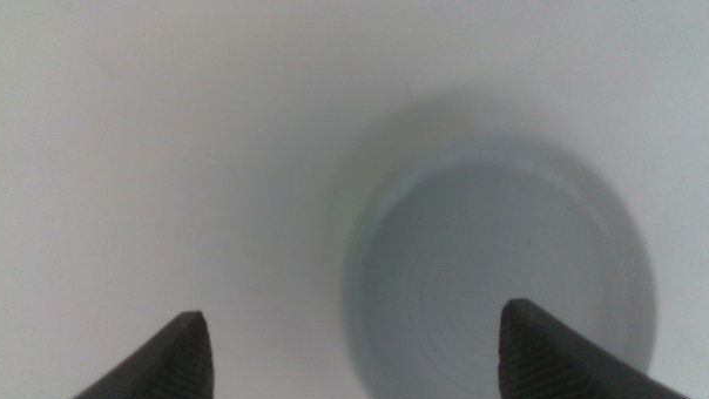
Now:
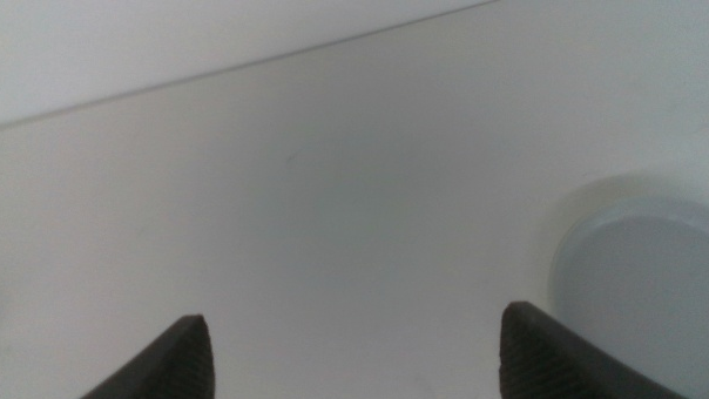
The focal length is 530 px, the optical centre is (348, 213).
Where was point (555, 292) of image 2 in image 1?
[342, 303]
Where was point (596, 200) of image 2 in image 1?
[395, 155]
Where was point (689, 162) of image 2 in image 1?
[509, 93]
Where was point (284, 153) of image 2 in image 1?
out of view
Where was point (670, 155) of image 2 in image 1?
[486, 84]
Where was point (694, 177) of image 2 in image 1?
[514, 115]
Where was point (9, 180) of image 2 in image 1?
out of view
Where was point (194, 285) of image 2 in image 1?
out of view
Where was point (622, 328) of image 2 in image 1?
[429, 340]
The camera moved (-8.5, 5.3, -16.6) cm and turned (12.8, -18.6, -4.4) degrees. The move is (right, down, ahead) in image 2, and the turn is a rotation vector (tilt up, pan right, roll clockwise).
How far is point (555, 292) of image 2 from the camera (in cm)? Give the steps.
Same point in image 1: (342, 303)
Lens distortion: small
Corrected for the turn = (342, 303) rotated by (-12.8, 18.6, 4.4) degrees = (513, 447)
Parallax in y = 447 - 292 = 155 px
Pixels from centre = 447 - 213 = 234 px
Depth = (focal length · move down - pixels from centre · move ahead) / parallax = (530 · 5.3 - 234 · (-16.6)) / 155 = (2809 - (-3884.4)) / 155 = 6693.4 / 155 = 43.2 cm
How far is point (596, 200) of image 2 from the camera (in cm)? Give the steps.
Same point in image 1: (395, 155)
Lens distortion: small
Corrected for the turn = (395, 155) rotated by (-12.8, 18.6, 4.4) degrees = (581, 286)
Parallax in y = 286 - 200 = 86 px
Pixels from centre = 286 - 213 = 73 px
Depth = (focal length · move down - pixels from centre · move ahead) / parallax = (530 · 5.3 - 73 · (-16.6)) / 86 = (2809 - (-1211.8)) / 86 = 4020.8 / 86 = 46.8 cm
